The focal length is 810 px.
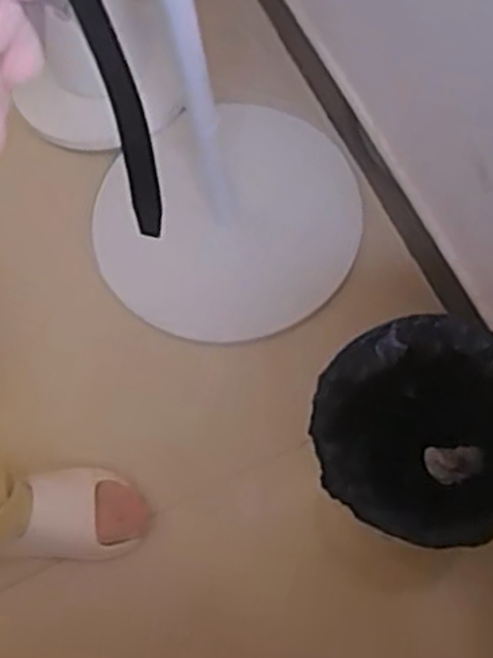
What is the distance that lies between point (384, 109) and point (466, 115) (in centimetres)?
11.8

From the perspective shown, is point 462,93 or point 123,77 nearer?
point 123,77

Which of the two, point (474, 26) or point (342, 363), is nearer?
point (342, 363)

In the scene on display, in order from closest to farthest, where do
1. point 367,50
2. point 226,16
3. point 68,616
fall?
1. point 367,50
2. point 226,16
3. point 68,616

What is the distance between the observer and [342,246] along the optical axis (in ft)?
3.732

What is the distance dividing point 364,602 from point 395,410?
3.231ft

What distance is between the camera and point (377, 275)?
1.283 m

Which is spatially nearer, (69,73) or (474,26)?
(474,26)

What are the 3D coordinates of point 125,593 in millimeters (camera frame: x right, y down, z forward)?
(-293, 646, 1949)

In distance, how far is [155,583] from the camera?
197.4cm

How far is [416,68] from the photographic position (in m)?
1.034

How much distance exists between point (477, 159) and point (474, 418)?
331mm

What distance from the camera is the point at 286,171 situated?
1175 millimetres

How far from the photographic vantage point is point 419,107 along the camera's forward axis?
1.060 m

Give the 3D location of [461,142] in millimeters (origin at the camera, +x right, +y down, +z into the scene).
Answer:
(275, -236, 1045)

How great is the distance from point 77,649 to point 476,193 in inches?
55.35

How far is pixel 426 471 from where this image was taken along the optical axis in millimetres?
980

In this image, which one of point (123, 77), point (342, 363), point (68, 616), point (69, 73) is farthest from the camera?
point (68, 616)

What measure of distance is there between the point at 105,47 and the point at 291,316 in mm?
628

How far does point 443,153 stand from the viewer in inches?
42.00

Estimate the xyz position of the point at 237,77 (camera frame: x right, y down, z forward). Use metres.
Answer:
(-0.013, -0.423, 1.421)

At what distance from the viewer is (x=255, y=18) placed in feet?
4.486

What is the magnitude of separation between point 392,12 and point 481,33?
0.389ft
